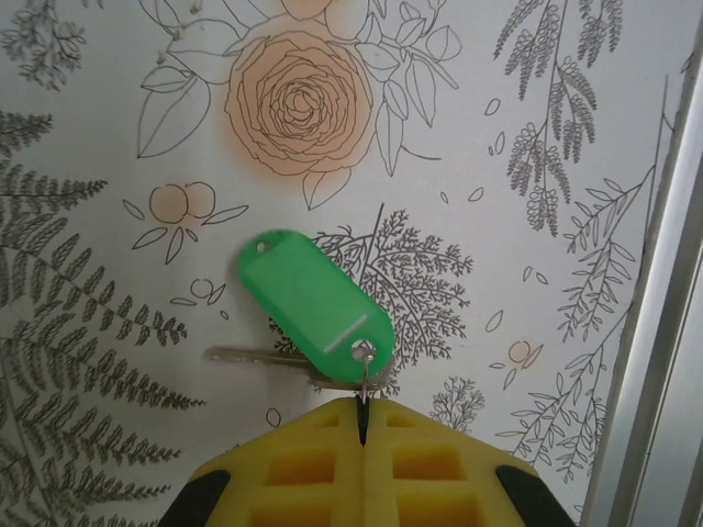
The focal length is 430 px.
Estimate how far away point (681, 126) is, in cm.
13.0
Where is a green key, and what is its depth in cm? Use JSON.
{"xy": [313, 302], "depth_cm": 10.7}
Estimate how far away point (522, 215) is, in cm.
12.9
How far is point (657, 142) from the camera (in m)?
0.130
